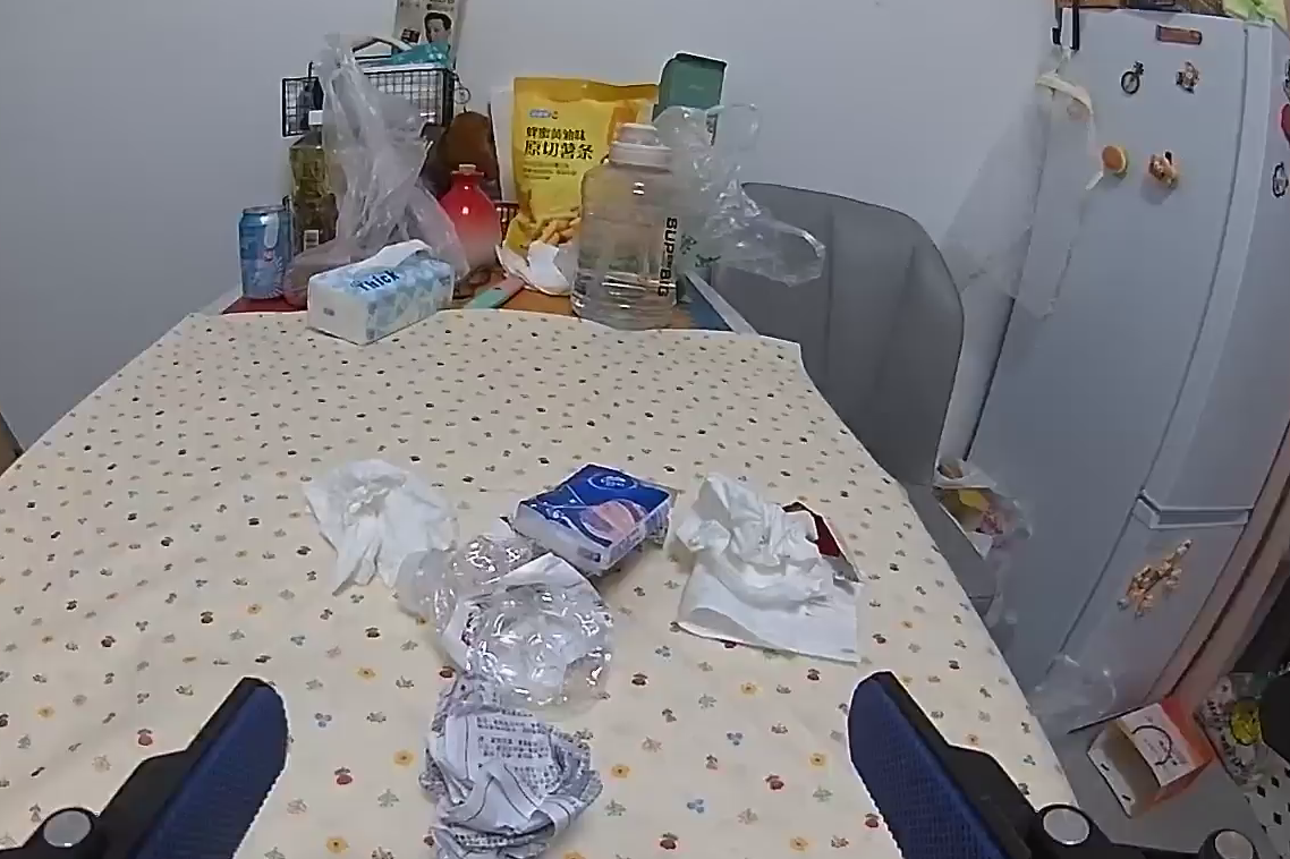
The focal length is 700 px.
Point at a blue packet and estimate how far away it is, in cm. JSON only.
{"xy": [593, 515], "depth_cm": 34.1}
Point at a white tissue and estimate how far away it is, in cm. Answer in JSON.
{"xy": [378, 515], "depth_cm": 36.9}
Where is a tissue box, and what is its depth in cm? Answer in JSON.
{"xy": [378, 294], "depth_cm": 63.9}
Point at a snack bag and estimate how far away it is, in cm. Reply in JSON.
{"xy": [570, 152], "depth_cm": 87.9}
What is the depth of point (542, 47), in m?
0.987
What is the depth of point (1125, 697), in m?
1.097
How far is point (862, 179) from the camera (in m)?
1.112
